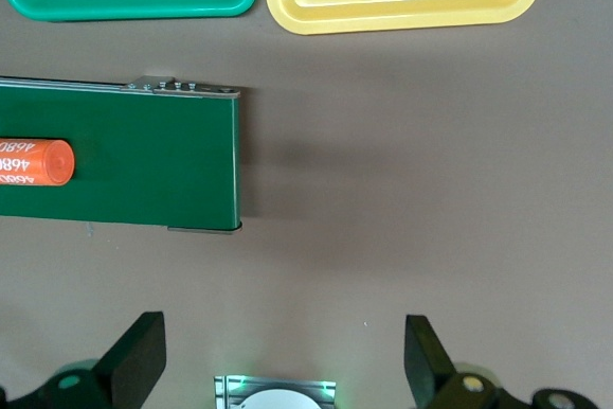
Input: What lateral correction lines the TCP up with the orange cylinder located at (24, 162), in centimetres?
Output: Left: 26.6 centimetres
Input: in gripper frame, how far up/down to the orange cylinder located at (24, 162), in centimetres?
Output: Up: 4.6 centimetres
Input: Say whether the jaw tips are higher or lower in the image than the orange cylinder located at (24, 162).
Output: Lower
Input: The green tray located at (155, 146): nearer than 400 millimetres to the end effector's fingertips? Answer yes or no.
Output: Yes
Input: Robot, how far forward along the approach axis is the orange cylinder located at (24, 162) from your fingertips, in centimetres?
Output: ~23.5 centimetres
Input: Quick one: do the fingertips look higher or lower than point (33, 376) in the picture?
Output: Higher
